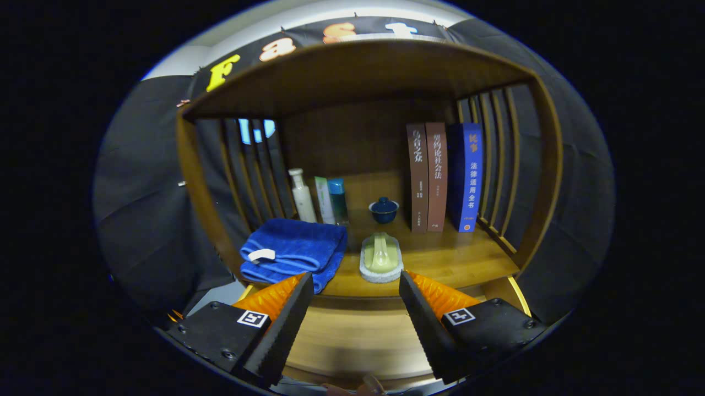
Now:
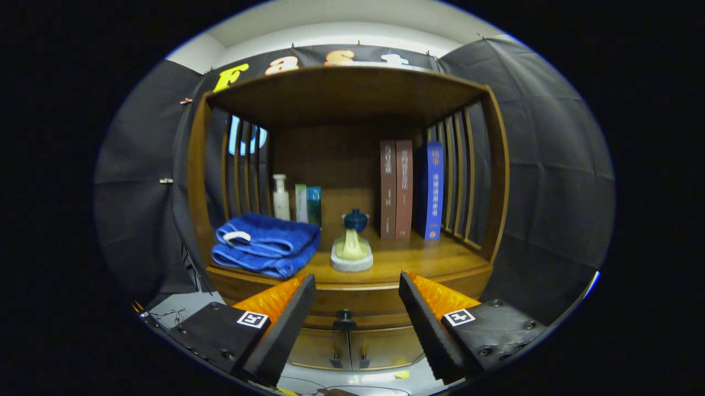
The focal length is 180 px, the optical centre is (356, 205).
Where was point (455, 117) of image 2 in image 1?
[494, 95]
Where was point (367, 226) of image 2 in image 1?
[397, 215]
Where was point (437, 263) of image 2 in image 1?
[468, 268]
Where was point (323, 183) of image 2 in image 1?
[345, 168]
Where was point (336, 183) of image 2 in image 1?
[360, 167]
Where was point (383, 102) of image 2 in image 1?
[403, 76]
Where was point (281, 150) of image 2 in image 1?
[293, 137]
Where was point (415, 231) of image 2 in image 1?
[448, 222]
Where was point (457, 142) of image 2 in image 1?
[496, 124]
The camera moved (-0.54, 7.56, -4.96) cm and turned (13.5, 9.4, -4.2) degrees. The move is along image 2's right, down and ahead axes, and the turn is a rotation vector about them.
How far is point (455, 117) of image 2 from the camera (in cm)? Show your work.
In image 1: (494, 95)
Lens distortion: too large to triangulate
Estimated depth ≈ 35.0 cm
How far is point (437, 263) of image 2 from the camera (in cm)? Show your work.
In image 1: (468, 268)
Lens distortion: too large to triangulate
Estimated depth ≈ 28.4 cm
